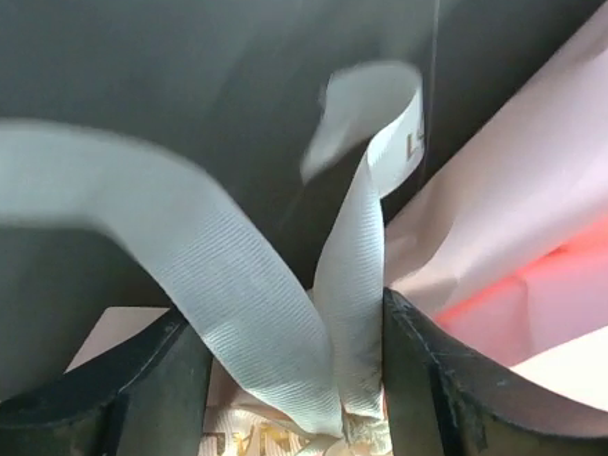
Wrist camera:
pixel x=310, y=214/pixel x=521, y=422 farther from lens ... Pixel x=310, y=214
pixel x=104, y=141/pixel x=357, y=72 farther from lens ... Pixel x=357, y=72
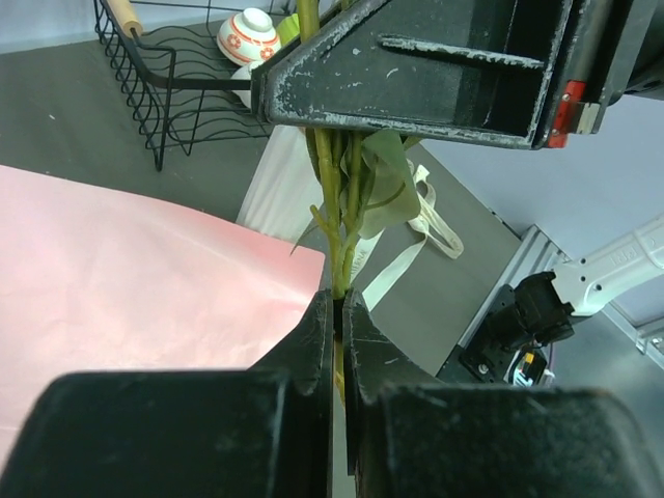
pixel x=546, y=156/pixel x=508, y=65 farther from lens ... Pixel x=546, y=156
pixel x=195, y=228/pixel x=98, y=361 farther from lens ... Pixel x=195, y=228
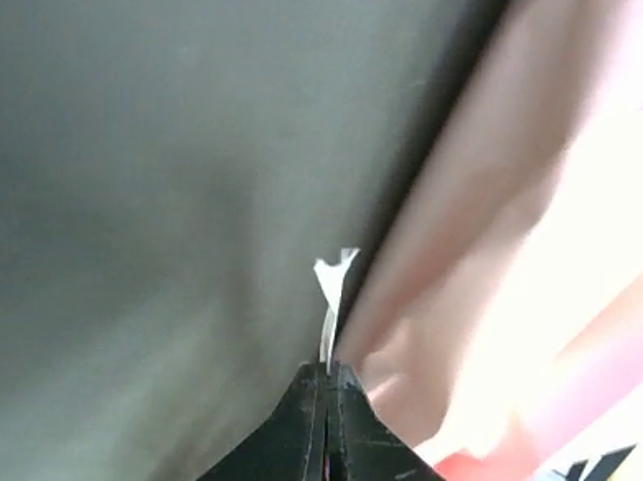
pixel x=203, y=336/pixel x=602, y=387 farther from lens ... Pixel x=602, y=387
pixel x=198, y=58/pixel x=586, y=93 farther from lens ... Pixel x=586, y=93
